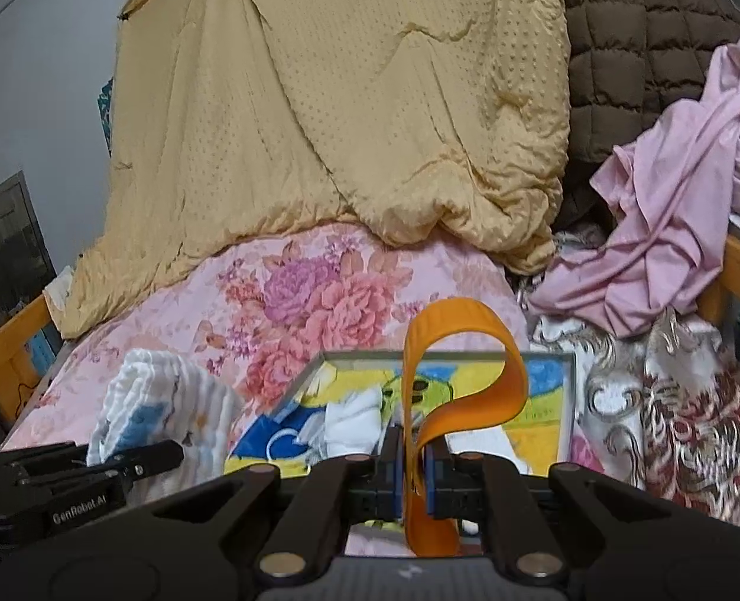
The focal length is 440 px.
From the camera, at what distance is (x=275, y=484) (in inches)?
3.33

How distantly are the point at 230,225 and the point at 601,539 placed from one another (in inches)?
33.49

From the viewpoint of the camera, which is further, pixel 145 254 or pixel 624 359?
pixel 145 254

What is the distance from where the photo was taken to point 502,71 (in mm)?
656

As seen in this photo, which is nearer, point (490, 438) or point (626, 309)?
point (490, 438)

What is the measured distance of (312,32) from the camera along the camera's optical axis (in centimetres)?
88.2

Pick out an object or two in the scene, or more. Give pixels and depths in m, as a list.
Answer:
- patterned satin cover (696,429): 0.277 m
- curled orange rubber strap (459,382): 0.524 m
- tray (571,394): 0.441 m

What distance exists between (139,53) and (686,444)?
4.814 ft

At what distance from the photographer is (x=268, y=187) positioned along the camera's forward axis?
837mm

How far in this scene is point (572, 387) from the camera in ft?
1.439

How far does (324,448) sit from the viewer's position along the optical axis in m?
0.455

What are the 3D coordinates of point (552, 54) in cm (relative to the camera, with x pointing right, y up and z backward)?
(28.2, 40.8, -58.5)

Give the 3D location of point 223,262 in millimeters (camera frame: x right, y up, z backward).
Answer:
(-281, 75, -809)

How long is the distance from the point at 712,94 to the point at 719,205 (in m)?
0.247

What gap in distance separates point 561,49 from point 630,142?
192 millimetres

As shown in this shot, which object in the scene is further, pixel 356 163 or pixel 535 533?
pixel 356 163

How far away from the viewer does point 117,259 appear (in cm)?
91.2

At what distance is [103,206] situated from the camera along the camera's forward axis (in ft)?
4.208
